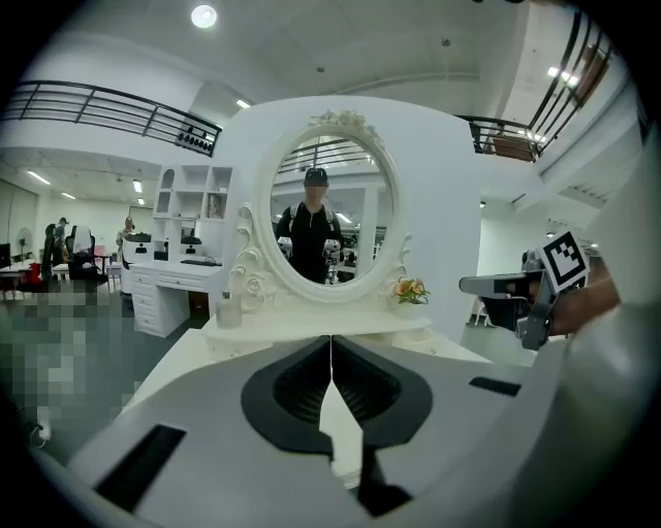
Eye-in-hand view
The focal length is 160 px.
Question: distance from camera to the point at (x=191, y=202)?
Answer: 138.9cm.

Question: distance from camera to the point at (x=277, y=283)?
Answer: 45.9cm.

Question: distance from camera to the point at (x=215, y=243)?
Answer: 206.2cm.

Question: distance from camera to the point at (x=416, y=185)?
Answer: 77.8cm.

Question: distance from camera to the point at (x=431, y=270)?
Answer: 76.5cm.

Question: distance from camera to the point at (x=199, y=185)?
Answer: 141.3cm.

